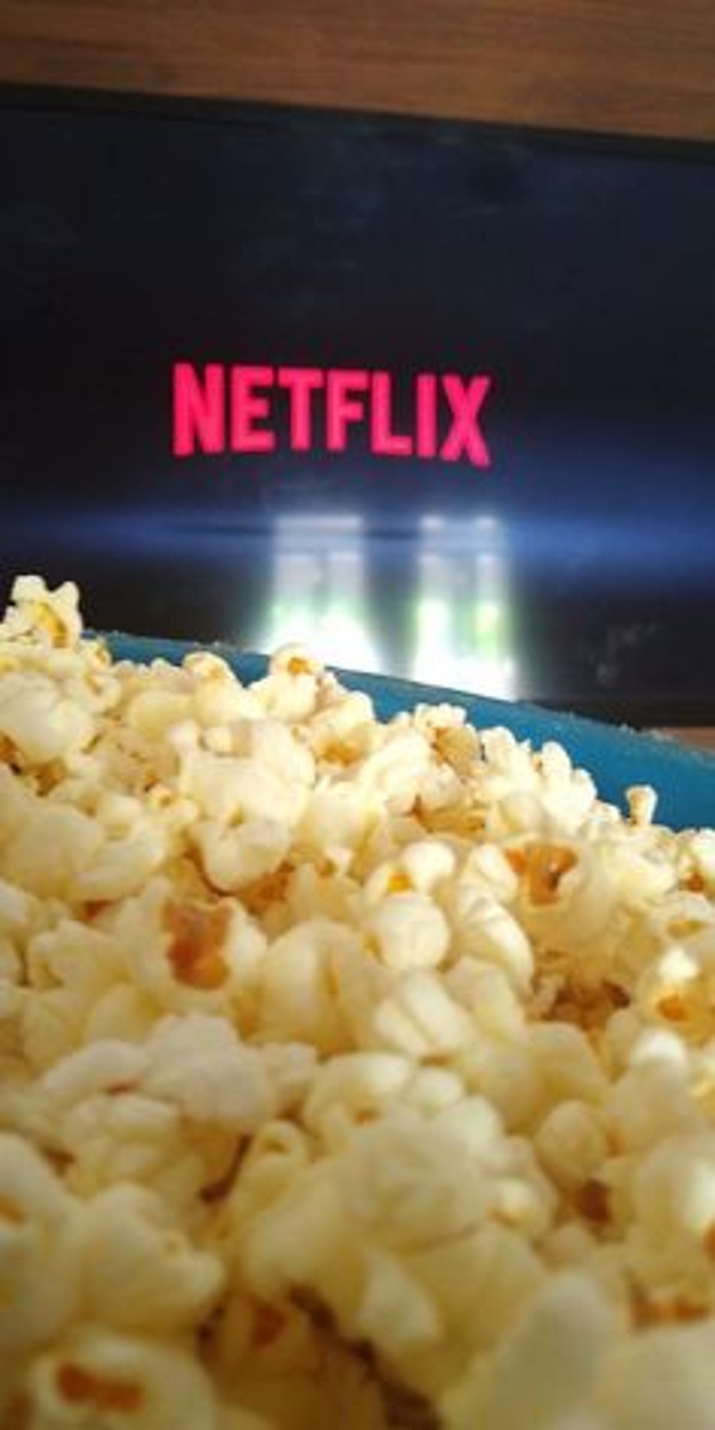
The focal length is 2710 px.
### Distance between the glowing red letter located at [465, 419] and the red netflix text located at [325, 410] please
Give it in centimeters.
They're about 11cm apart.

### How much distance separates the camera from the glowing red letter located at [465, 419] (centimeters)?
The depth is 218cm.

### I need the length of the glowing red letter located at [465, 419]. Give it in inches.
It's about 3in long.

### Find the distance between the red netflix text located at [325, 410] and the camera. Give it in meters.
I'd say 2.16m.

